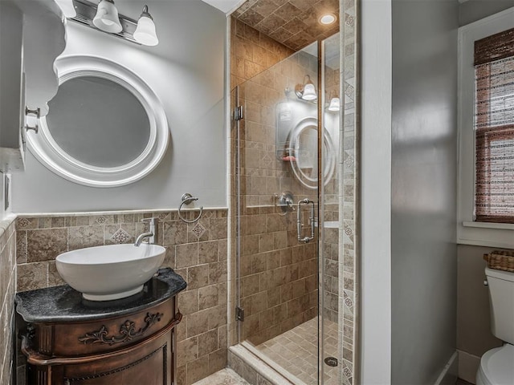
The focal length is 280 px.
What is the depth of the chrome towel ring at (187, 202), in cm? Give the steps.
Opposite edges: (189, 193), (189, 224)
True span ≈ 20.7 cm
Span in pixels = 224 - 193 = 31 px
Depth = focal length × true span / span in pixels = 280 × 20.7 / 31 = 187.0 cm
